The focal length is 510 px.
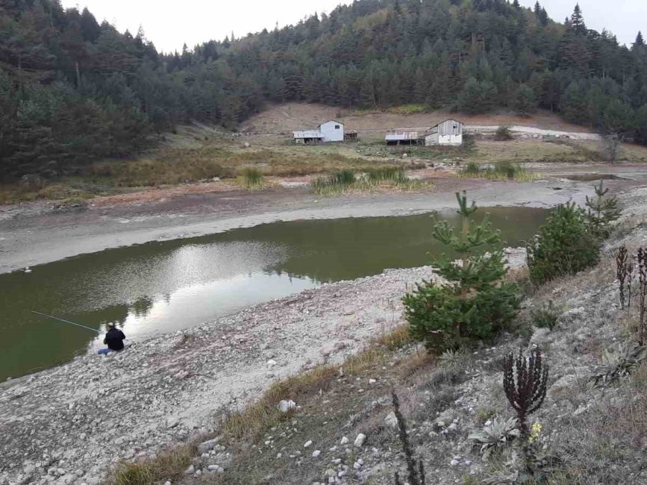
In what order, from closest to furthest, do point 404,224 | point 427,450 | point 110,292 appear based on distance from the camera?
point 427,450 → point 110,292 → point 404,224

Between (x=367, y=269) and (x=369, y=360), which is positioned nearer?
(x=369, y=360)

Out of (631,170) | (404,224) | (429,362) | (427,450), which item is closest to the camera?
(427,450)

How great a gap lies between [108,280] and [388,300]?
13863mm

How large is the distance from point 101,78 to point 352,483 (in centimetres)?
8057

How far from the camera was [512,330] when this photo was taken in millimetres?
9929

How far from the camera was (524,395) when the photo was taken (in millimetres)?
4625

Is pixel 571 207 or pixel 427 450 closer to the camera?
pixel 427 450

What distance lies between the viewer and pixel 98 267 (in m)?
26.5

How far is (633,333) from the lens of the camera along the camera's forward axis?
7342mm

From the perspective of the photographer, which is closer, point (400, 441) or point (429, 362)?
point (400, 441)

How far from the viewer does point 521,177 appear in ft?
162

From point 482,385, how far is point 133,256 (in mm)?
24273

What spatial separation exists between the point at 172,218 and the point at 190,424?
27812 mm

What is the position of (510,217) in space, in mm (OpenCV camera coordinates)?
(13136, -1752, 34892)

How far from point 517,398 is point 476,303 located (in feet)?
16.4

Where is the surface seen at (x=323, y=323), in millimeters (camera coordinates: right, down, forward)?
(11, 2535, 15851)

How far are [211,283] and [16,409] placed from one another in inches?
451

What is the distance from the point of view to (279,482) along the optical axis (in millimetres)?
6998

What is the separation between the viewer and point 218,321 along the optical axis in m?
17.1

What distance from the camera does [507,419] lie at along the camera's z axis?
6363 millimetres

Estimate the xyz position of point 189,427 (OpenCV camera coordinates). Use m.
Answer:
(-2.73, 3.79, 10.50)

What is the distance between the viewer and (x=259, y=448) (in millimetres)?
8312
